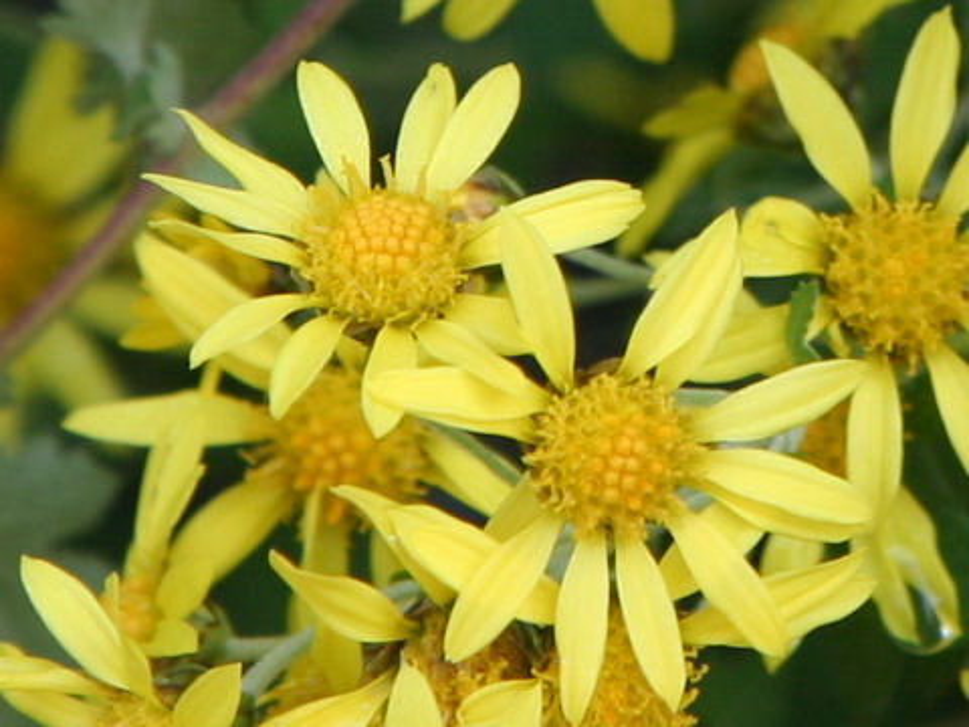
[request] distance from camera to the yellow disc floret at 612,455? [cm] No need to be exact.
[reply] About 27 centimeters.
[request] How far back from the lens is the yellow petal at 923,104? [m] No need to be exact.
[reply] Roughly 0.28 meters from the viewpoint.
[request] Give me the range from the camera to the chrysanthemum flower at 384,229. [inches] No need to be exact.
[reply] It's about 11 inches away.
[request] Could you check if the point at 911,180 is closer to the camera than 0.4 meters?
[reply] Yes.
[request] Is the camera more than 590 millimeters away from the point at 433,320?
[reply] No.
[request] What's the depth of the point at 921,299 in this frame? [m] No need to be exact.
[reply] 0.28 meters, roughly.
